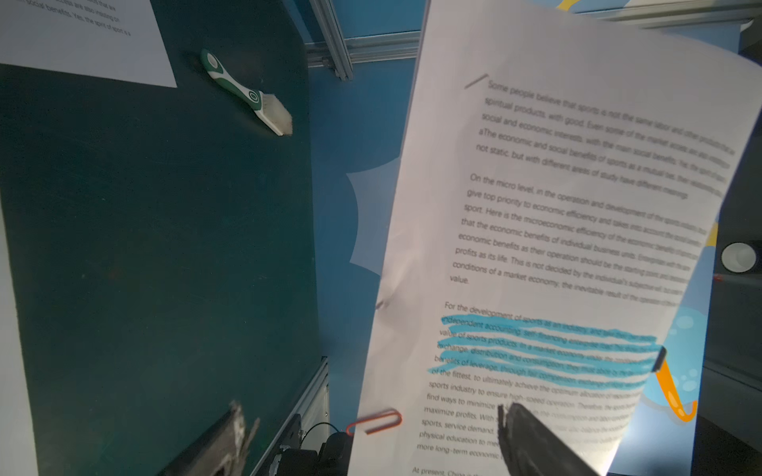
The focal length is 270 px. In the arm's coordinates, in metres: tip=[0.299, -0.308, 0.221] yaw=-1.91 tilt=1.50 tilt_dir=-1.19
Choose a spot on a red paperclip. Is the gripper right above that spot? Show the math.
Red paperclip: at (373, 423)
Spot straight below the gripper: left of the picture
Gap right in the picture ≈ 0.064 m
Gap up in the picture ≈ -0.022 m
Picture right, in the arm's axes = (cos(yaw), sin(yaw)) = (cos(-1.91), sin(-1.91)) = (-0.333, -0.943)
Picture up, in the arm's axes = (-sin(yaw), cos(yaw)) = (0.943, -0.333)
Move = gap right · picture right + gap up · picture up = 0.064 · (-0.333, -0.943) + (-0.022) · (0.943, -0.333) = (-0.042, -0.053) m
Target = tip + move = (0.299, -0.308) + (-0.042, -0.053) = (0.257, -0.361) m
Length of the move = √((-0.042)² + (-0.053)²) = 0.068 m
Lined up (within 0.02 m)? 0.068 ≥ 0.02, so no
